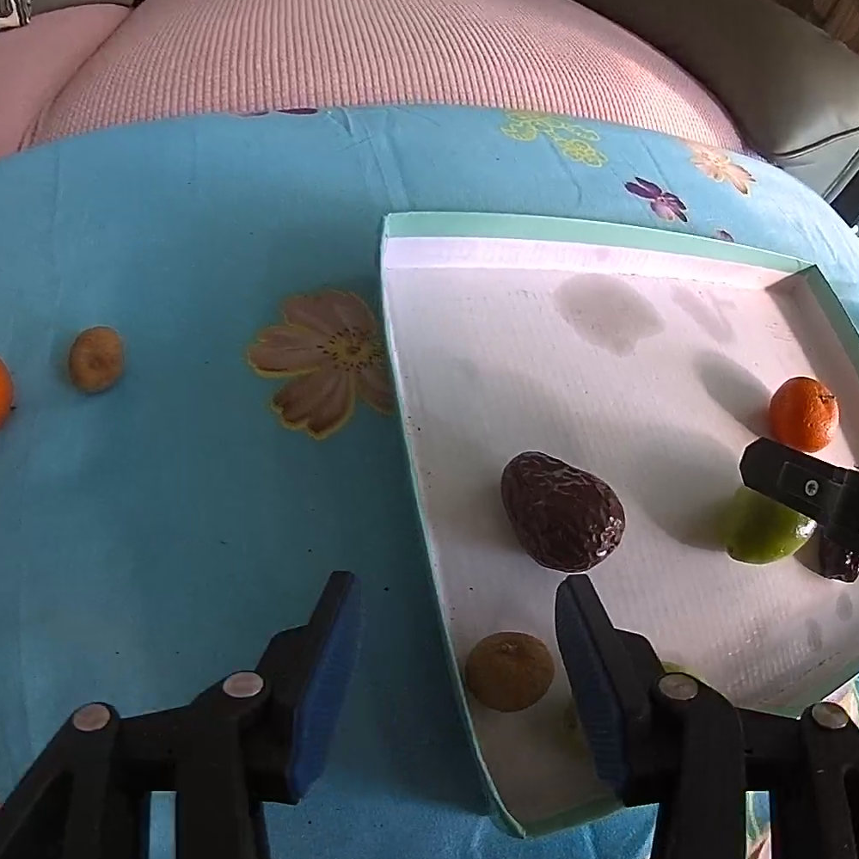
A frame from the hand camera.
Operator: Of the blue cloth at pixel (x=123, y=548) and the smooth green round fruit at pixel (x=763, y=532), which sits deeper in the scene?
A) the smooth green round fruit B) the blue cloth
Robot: A
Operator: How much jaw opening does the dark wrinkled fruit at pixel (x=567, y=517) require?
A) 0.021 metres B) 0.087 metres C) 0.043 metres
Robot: C
